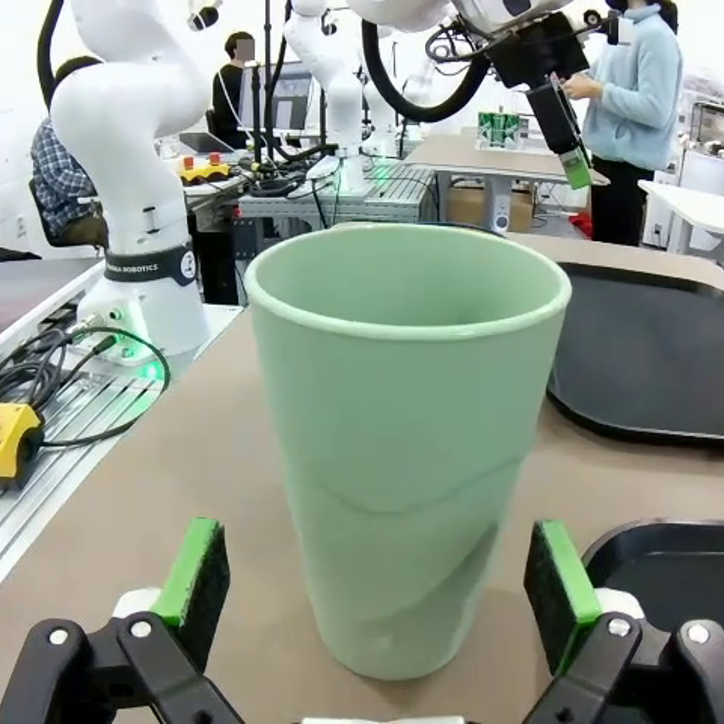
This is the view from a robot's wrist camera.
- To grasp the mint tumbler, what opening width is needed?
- about 69 mm
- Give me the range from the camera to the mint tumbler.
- about 109 mm
